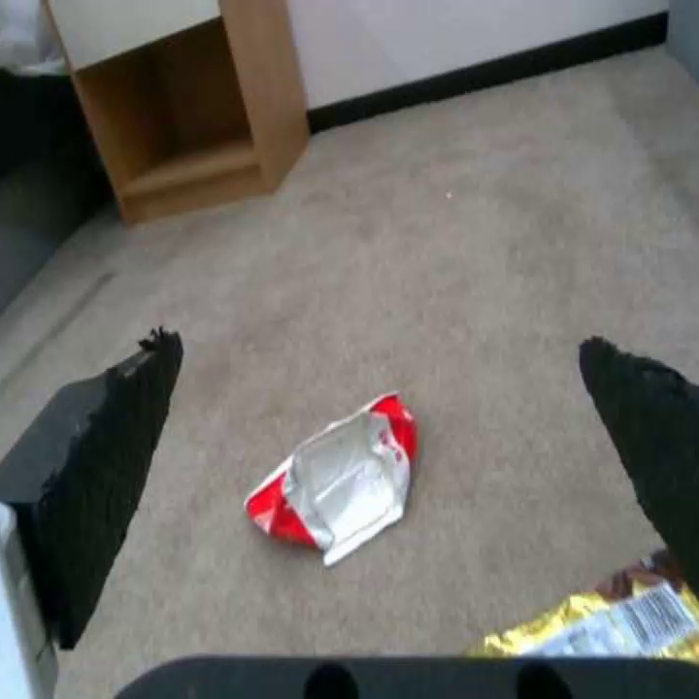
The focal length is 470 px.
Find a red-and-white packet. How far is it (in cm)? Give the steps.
Position in the image: (337, 482)
Edges: (270, 535), (416, 437)
Span in the image = √((416 − 270)² + (535 − 437)²) = 176 px
Physical span ≈ 13.7 cm
Distance = focal length × physical span ÷ span in the image = 470 × 13.7 ÷ 176 = 36.6 cm
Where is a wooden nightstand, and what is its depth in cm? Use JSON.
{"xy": [182, 117], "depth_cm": 131.3}
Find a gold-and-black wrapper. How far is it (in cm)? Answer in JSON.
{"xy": [610, 621], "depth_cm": 28.4}
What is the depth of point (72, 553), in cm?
7.9
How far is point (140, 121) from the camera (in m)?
1.195
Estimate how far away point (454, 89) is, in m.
1.152
